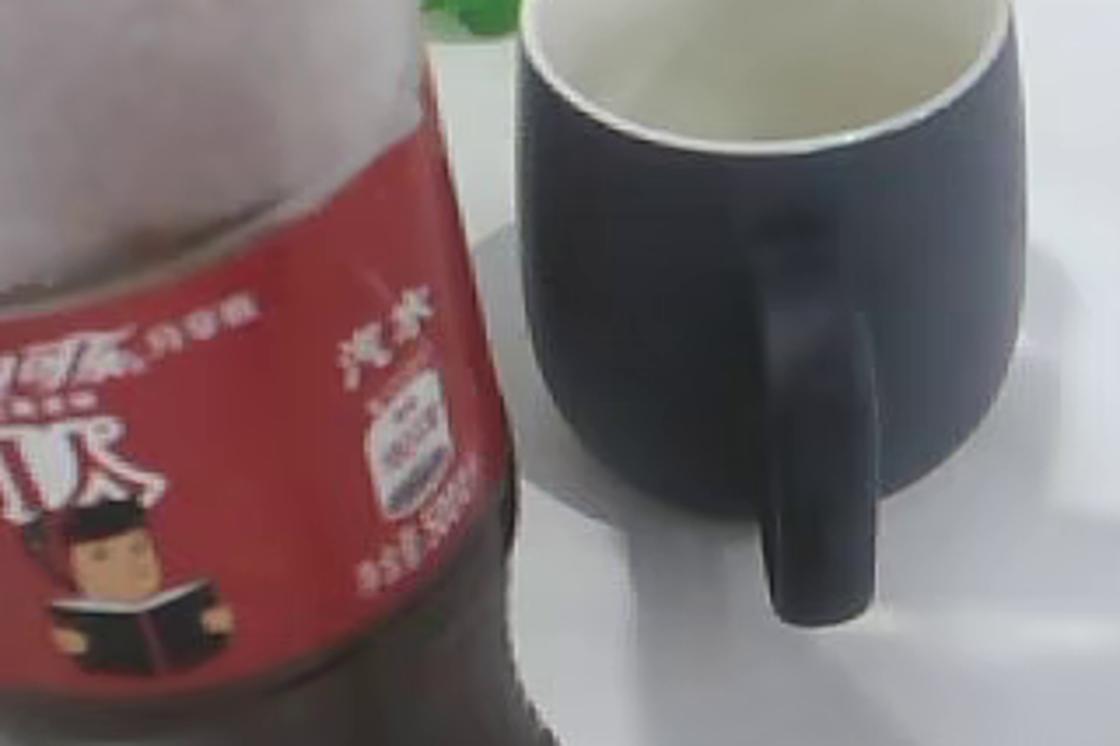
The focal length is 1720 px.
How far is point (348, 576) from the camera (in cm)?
15.1
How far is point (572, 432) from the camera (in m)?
0.328
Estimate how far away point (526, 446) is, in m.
0.327
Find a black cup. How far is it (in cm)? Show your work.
Pixel: (691, 57)
Opposite edges: (526, 255), (1023, 255)
Size in pixels = 1023 − 526 = 497 px
True size ≈ 8.5 cm
Depth = focal length × true size ÷ size in pixels = 1720 × 8.5 ÷ 497 = 29.4 cm
